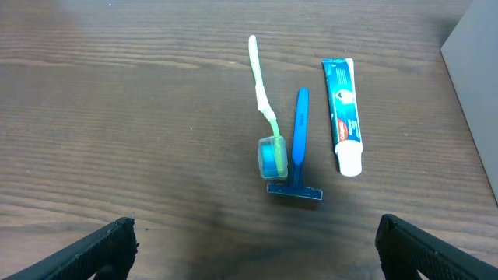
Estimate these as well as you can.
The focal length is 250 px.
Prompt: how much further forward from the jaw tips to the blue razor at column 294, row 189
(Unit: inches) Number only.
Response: 3.5

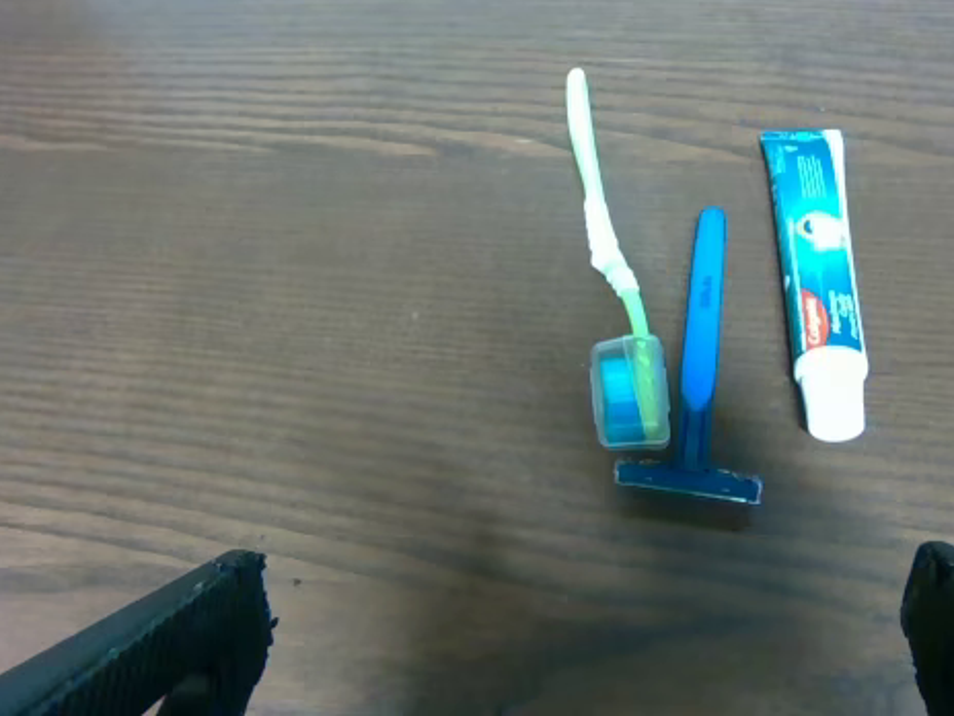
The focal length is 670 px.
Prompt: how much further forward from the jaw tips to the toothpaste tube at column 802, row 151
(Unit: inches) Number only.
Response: 7.6

